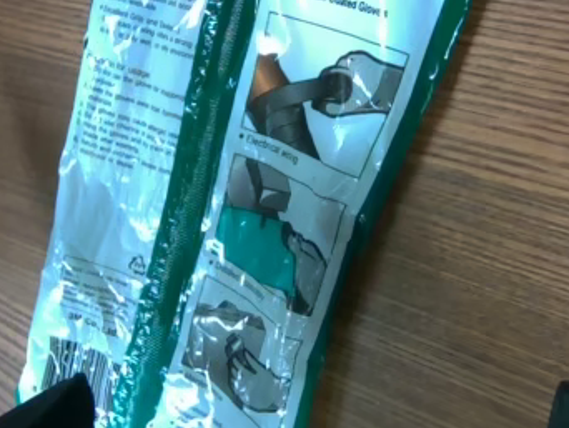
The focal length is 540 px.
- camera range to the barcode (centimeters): 22.4
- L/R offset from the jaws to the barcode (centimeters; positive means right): -10.4
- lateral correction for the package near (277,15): left
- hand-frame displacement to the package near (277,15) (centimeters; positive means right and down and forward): [-1.4, -5.6, 10.5]
